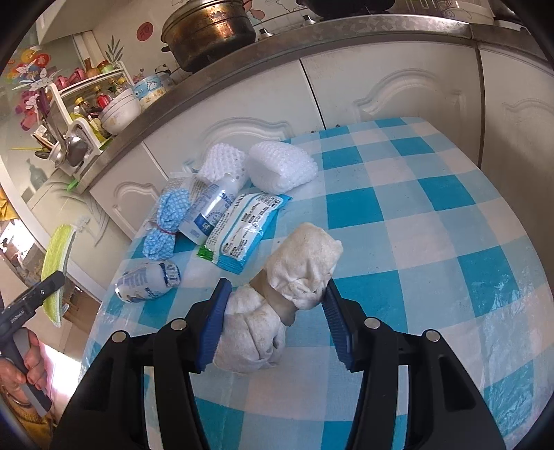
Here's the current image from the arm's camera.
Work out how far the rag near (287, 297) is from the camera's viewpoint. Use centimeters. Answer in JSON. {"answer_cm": 10.9}
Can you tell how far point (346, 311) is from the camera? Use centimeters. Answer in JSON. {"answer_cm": 8.3}
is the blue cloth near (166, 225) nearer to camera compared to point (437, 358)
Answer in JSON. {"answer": false}
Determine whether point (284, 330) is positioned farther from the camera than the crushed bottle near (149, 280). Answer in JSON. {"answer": false}
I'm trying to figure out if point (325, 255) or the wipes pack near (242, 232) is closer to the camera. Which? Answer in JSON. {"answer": "point (325, 255)"}
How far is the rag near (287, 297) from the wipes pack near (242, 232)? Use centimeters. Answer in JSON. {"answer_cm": 12.6}
